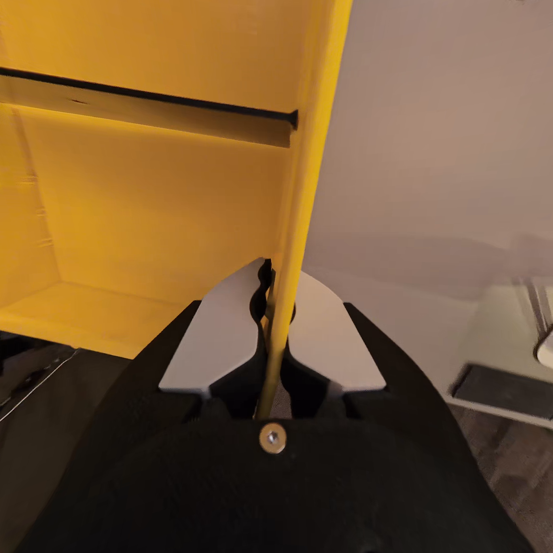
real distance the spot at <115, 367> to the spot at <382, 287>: 54.3cm.
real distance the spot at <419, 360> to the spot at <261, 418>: 40.8cm.
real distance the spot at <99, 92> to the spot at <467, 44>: 43.5cm.
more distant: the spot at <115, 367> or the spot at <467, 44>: The spot at <115, 367>.
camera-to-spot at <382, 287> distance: 37.5cm.
